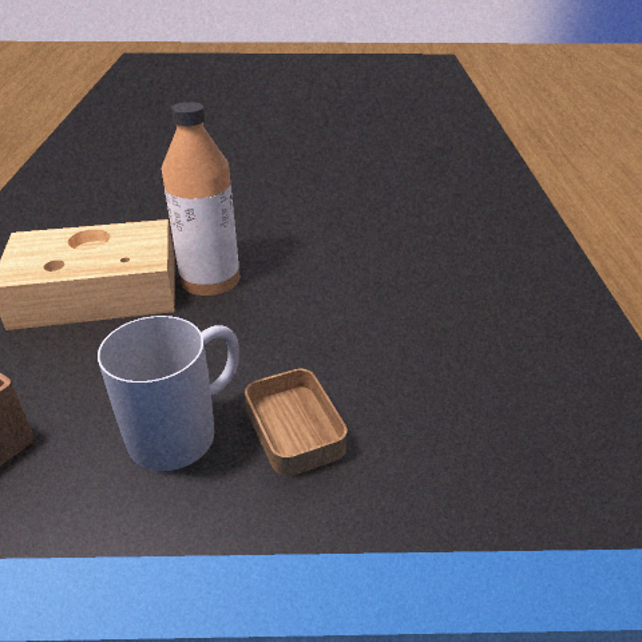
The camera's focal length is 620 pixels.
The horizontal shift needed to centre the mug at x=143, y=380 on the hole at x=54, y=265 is 23.6 centimeters.
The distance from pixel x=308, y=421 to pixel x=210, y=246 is 22.8 centimeters.
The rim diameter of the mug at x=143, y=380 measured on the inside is 7.4 centimeters.
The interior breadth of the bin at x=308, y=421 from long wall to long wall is 6.0 centimeters.
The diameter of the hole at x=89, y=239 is 4.4 centimeters.
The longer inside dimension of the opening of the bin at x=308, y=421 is 8.8 centimeters.
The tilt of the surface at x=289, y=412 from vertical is 90°.
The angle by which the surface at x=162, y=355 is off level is 89°.
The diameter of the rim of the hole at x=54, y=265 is 2.1 centimeters.
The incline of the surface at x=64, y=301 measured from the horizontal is 90°.
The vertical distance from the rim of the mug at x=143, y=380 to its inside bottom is 9.7 centimeters.
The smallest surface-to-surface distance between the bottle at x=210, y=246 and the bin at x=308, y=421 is 17.3 centimeters.
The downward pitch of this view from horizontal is 38°.
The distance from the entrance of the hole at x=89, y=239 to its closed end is 1.5 centimeters.
